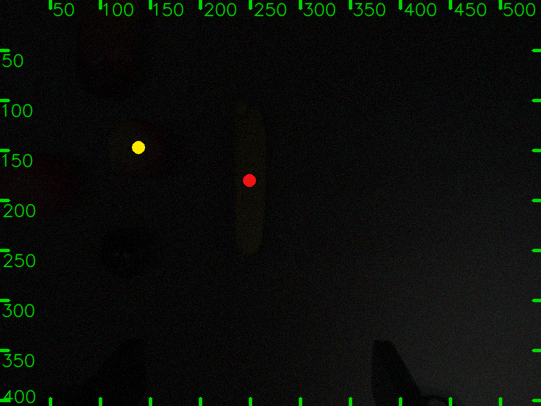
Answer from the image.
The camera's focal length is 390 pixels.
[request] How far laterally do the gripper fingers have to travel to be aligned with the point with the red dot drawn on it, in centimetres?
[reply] left 2.9 centimeters
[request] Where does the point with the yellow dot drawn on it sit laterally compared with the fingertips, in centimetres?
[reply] left 15.1 centimeters
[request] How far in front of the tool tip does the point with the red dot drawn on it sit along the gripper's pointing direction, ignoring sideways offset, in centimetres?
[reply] around 30.9 centimeters
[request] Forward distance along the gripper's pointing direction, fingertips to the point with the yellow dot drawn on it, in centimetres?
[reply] around 27.6 centimeters
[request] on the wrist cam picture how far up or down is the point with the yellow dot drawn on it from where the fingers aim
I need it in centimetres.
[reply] up 11.3 centimeters
